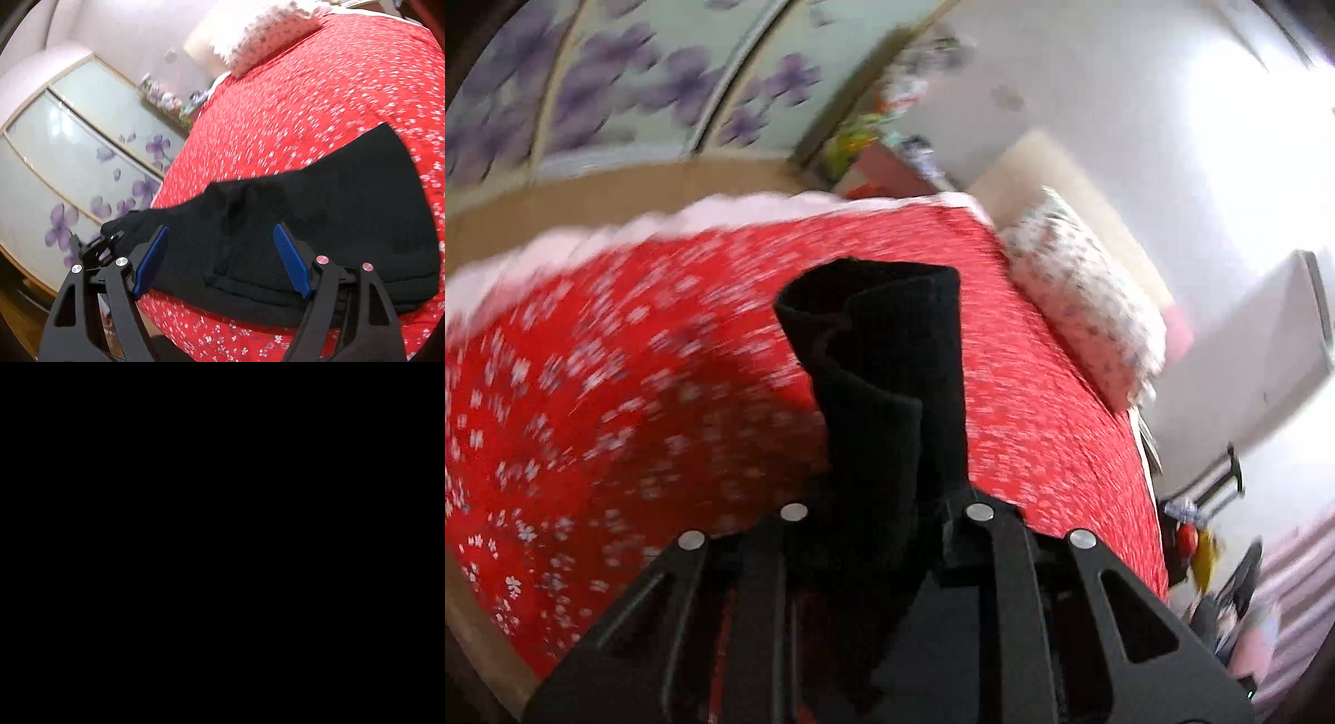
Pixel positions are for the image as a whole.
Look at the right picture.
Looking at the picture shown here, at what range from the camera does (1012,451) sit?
44.4 centimetres

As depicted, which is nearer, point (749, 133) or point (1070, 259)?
point (1070, 259)

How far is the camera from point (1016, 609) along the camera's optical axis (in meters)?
0.048

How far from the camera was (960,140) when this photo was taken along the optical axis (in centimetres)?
154.1

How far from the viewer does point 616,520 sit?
0.381ft

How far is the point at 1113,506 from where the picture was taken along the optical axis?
0.610m

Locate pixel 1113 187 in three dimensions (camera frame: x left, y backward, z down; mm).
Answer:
(-1188, -1329, -941)

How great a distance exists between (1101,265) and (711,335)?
1.218m

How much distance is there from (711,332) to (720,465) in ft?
0.323

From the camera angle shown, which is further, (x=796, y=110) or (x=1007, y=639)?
(x=796, y=110)

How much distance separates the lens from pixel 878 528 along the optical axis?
2.99 inches

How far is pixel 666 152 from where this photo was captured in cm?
98.7

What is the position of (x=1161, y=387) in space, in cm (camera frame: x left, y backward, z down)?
(-166.0, -159.6, 13.5)

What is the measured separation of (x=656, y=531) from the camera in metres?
0.130

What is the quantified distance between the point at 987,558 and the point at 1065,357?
41.75 inches

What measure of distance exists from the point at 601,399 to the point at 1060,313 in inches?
45.67

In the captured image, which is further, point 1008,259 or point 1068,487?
point 1008,259

